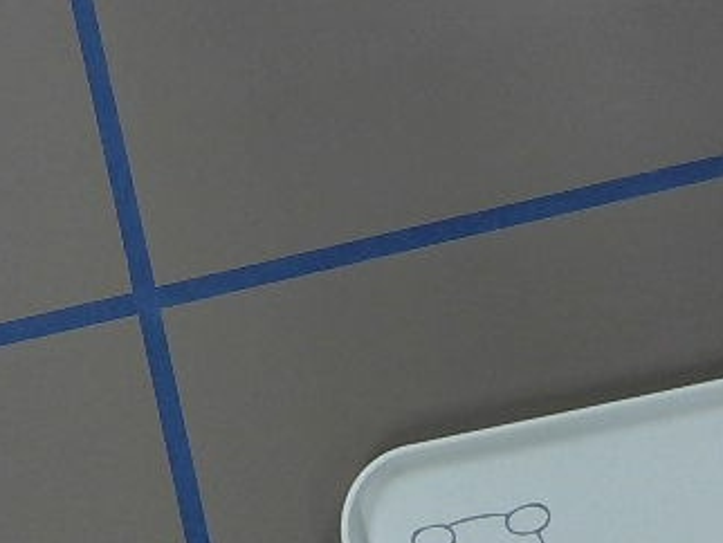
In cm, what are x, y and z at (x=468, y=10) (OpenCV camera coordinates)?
(4.9, -12.1, 48.4)

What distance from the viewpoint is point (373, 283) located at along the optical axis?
0.465 metres

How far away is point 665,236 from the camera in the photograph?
0.475m

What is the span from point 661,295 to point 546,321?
52mm

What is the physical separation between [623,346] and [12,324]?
269 mm

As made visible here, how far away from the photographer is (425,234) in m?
0.470

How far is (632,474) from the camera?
0.458 meters

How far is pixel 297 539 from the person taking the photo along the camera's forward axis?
0.449 metres

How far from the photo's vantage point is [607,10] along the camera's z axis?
1.601ft

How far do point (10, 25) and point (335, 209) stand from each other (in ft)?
0.567

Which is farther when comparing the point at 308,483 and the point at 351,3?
the point at 351,3

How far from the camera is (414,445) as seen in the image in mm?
445

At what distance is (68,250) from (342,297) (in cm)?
12.4

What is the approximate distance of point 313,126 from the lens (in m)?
0.473

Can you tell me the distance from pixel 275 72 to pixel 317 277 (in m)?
0.096

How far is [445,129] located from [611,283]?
0.101 meters

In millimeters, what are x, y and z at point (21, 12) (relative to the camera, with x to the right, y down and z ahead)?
(-157, -120, 472)

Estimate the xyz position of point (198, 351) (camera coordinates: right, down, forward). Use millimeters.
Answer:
(-72, 35, 457)

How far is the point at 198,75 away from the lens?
473mm
